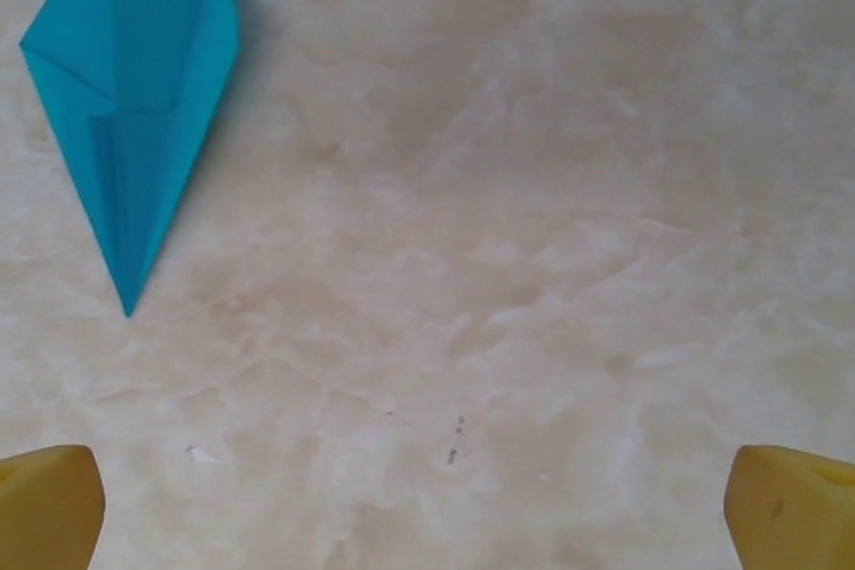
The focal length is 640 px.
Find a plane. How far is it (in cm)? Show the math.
Pixel: (131, 104)
Edges: (24, 59), (207, 132)
Size in pixels = √((207 − 24)² + (132 − 59)²) = 197 px
Physical size ≈ 9.4 cm
Distance = focal length × physical size ÷ size in pixels = 640 × 9.4 ÷ 197 = 30.5 cm
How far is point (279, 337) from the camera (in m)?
0.297
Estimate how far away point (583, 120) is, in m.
0.308
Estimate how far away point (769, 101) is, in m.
0.303
